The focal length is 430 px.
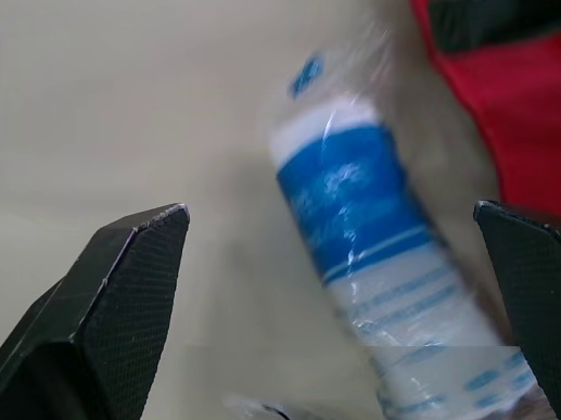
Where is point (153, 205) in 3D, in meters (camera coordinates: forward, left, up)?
(0.122, 0.036, 0.001)

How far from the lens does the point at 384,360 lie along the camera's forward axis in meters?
0.102

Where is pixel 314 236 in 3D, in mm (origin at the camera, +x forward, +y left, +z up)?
(114, -9, -7)

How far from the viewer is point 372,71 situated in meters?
0.138

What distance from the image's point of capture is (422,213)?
0.118 metres

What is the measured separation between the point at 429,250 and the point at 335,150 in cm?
3.6

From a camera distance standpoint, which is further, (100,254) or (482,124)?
(482,124)

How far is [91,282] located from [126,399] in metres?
0.020

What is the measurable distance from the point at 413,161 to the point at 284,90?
4.7cm

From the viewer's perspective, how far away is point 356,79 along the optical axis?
135mm

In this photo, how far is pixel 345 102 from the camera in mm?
122

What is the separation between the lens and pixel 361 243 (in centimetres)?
10.9

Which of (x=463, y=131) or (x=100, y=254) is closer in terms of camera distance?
(x=100, y=254)

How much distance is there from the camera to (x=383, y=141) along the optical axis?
120mm

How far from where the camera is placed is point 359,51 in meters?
0.139

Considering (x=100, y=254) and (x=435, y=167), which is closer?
(x=100, y=254)

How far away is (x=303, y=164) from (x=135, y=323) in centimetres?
6.3

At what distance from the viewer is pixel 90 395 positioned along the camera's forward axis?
0.061m

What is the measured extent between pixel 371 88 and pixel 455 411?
0.313 feet

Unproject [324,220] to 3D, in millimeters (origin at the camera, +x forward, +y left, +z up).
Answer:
(112, -12, -3)

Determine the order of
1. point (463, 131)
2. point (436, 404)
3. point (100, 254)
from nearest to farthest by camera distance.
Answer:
point (100, 254)
point (436, 404)
point (463, 131)

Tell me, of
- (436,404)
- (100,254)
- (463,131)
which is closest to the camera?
(100,254)

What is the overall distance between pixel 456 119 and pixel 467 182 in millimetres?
21
